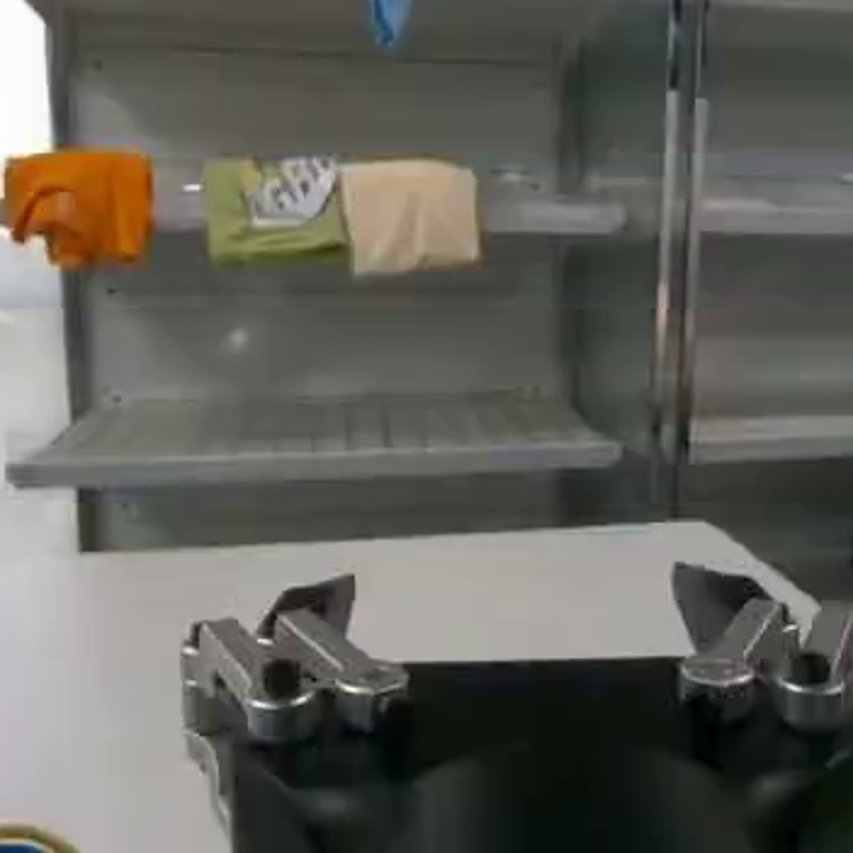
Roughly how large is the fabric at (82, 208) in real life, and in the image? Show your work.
Actual size ~ 18.8 cm
Opposite edges: (6, 208), (151, 208)
Size in pixels = 151 - 6 = 145 px
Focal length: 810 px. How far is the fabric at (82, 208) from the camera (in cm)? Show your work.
Distance = focal length * actual size / size in pixels = 810 * 18.8 / 145 = 105.0 cm
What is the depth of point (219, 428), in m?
1.321
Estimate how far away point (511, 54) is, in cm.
151.6
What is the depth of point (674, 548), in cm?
67.6
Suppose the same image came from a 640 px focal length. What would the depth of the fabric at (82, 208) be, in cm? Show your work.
Distance = focal length * actual size / size in pixels = 640 * 18.8 / 145 = 83.0 cm
